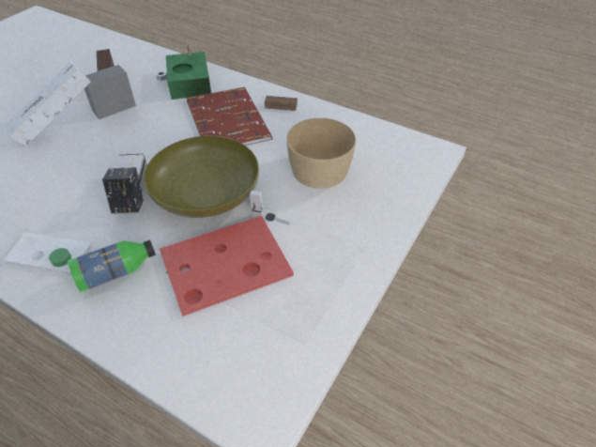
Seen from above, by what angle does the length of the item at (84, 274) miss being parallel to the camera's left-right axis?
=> 28°.
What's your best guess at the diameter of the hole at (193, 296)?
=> 3.1 cm.
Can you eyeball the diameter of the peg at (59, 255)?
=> 3.5 cm.
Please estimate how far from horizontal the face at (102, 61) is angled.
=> 0°.
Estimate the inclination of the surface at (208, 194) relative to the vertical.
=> 90°.
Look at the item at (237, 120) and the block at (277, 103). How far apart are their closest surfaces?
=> 2.2 cm.
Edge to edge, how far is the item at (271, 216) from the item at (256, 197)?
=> 0.6 cm.
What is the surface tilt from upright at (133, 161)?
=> 90°.
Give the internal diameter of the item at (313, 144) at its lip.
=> 13.9 cm.
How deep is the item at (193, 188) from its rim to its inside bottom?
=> 5.6 cm.
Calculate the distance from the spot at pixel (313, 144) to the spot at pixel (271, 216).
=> 22.5 cm.
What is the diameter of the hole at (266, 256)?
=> 2.1 cm.
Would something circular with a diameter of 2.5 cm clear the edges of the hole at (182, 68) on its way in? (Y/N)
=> Y.
